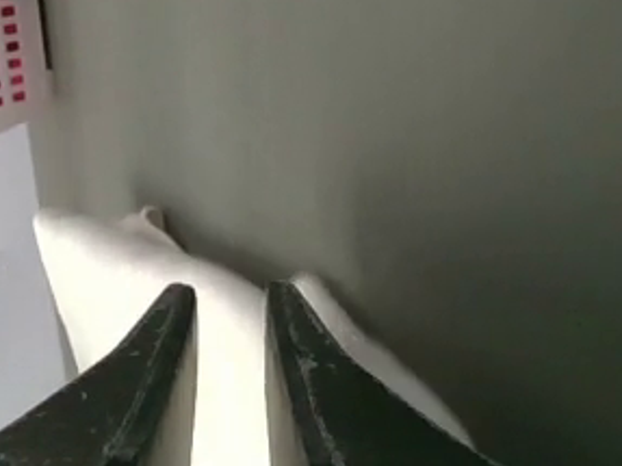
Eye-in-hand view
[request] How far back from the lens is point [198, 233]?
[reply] 24.9 centimeters
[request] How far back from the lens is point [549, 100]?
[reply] 9.5 centimeters
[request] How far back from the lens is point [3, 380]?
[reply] 89.8 centimeters
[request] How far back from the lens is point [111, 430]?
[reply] 8.3 centimeters
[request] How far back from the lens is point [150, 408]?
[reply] 8.9 centimeters
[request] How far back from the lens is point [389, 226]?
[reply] 13.6 centimeters
